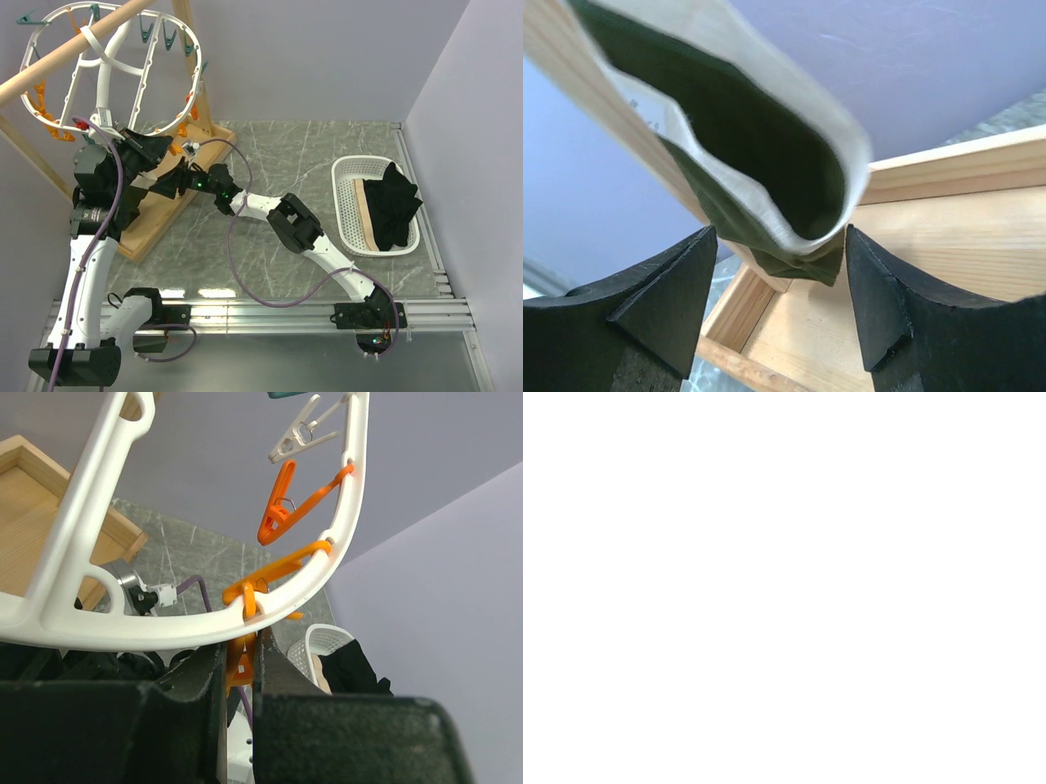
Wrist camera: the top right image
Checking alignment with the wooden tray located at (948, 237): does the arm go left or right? Right
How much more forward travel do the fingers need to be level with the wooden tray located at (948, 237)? 0.066 metres
